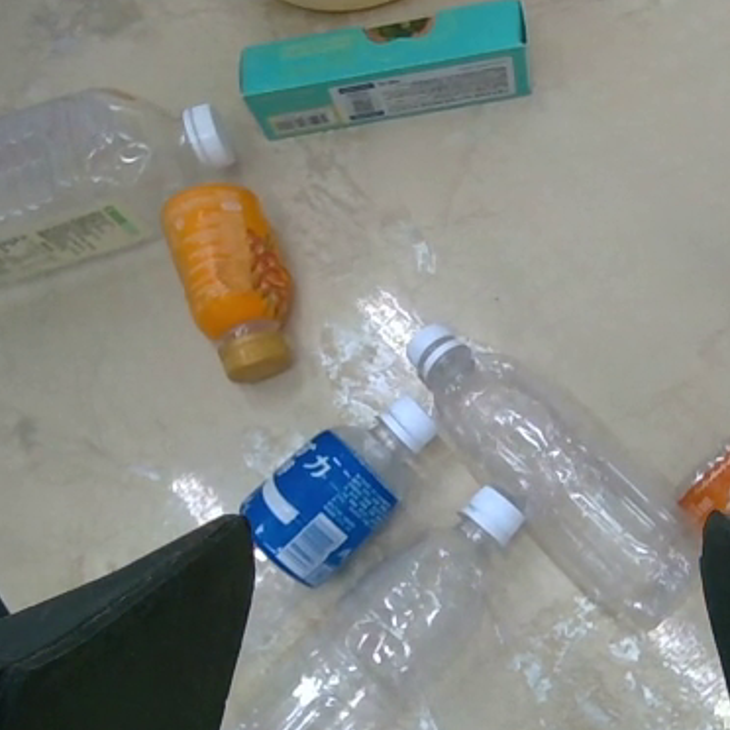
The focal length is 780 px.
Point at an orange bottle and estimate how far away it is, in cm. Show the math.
Position in the image: (238, 283)
Edges: (203, 185), (268, 375)
Size in the image = sqrt((268 - 203)^2 + (375 - 185)^2) = 201 px
Physical size: about 12.0 cm
Depth = focal length * physical size / size in the image = 780 * 12.0 / 201 = 46.6 cm
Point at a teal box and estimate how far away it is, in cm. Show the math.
Position in the image: (456, 57)
Edges: (244, 96), (526, 44)
Size in the image = sqrt((526 - 244)^2 + (96 - 44)^2) = 287 px
Physical size: about 18.4 cm
Depth = focal length * physical size / size in the image = 780 * 18.4 / 287 = 50.0 cm
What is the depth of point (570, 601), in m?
0.443
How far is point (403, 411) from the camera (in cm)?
43.5
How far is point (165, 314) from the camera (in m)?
0.517
